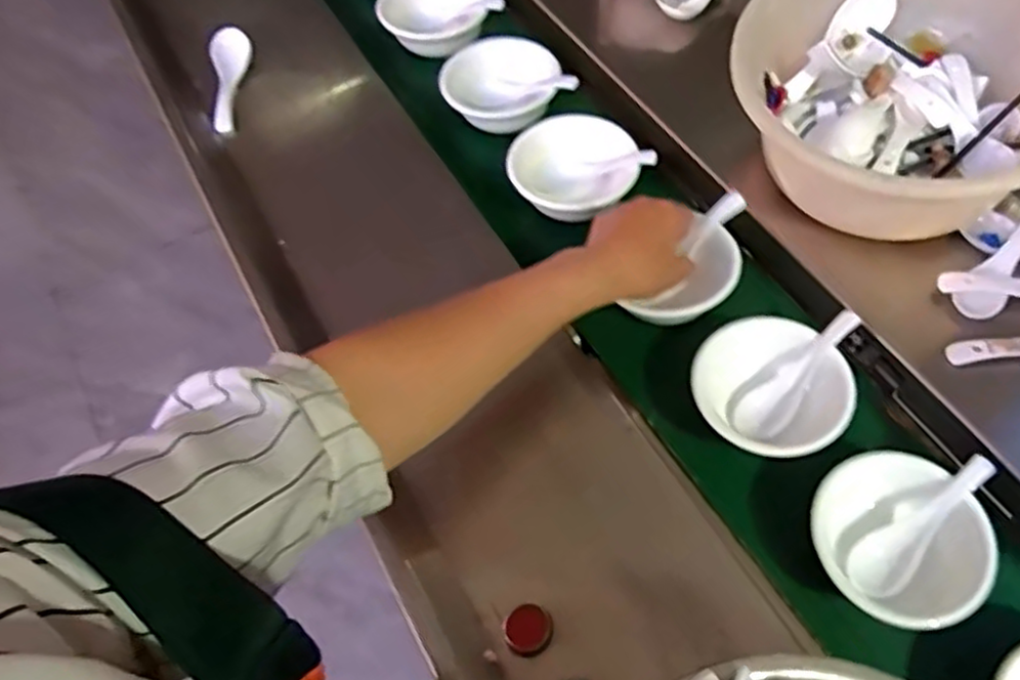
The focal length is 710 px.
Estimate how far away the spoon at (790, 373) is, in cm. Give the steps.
Edges: (854, 312), (739, 434)
Physical size across the view ~ 12.6 cm
Apparent size = sqrt((854 - 739)**2 + (434 - 312)**2) = 168 px
Depth = focal length * physical size / apparent size = 710 * 12.6 / 168 = 53.2 cm
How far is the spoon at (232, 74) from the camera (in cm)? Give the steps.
Edges: (230, 26), (230, 136)
Physical size across the view ~ 11.1 cm
Apparent size = 136 - 26 = 110 px
Depth = focal length * physical size / apparent size = 710 * 11.1 / 110 = 71.6 cm
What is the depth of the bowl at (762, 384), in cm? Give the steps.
Edges: (690, 385), (855, 385)
Physical size across the view ~ 12.4 cm
Apparent size = 855 - 690 = 165 px
Depth = focal length * physical size / apparent size = 710 * 12.4 / 165 = 53.4 cm
